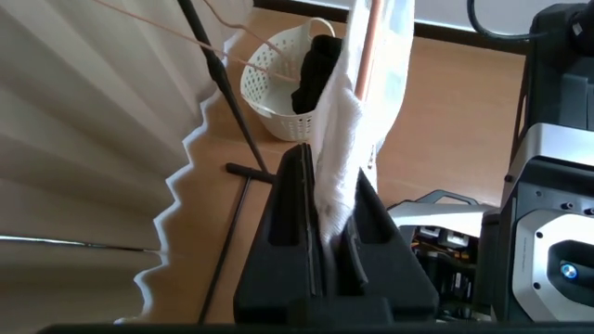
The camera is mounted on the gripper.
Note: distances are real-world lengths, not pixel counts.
- Euclidean distance point <464, 256> to point <170, 16>: 128.7 cm
- camera depth of point <87, 78>: 72.6 cm
- point <170, 16> z-depth: 98.2 cm
- estimated 3D distance, point <87, 78> to point <425, 146>: 128.6 cm
- Euclidean distance point <204, 316> to point <561, 142>: 121.9 cm
